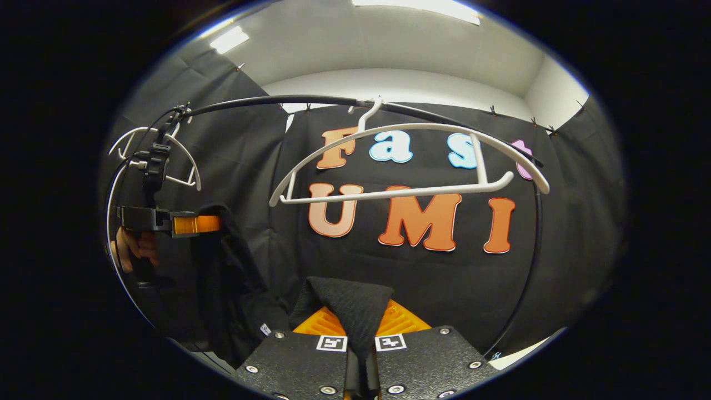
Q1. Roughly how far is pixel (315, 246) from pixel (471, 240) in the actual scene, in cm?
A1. 85.3

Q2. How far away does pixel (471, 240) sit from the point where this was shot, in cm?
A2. 70.4

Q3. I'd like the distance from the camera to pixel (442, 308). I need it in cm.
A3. 64.5

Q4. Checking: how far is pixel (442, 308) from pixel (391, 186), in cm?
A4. 76.8

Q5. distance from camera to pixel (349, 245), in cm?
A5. 92.6

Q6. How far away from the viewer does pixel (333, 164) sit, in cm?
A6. 108.1

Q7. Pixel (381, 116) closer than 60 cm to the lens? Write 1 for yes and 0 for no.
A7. 0

